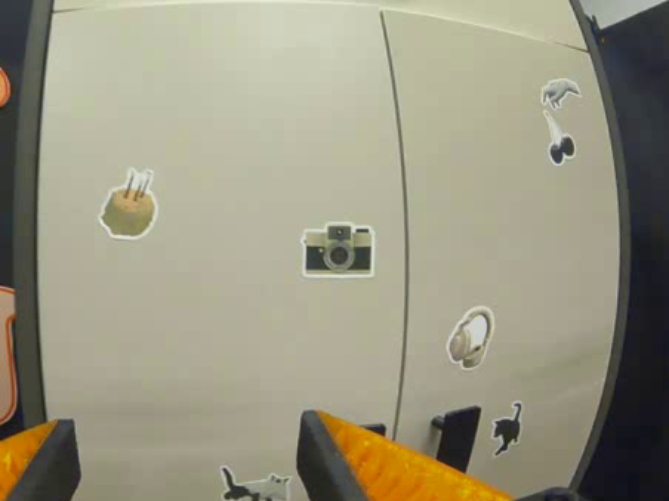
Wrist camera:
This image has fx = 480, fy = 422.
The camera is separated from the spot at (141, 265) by 29 cm.
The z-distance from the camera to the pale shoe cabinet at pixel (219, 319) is 31 cm.
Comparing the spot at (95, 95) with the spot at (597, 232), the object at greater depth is the spot at (597, 232).
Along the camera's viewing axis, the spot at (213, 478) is 31 cm out.
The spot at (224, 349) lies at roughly 31 cm from the camera.
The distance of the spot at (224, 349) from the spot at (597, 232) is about 37 cm.
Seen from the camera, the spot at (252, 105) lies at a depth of 32 cm.
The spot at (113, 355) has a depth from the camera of 29 cm.
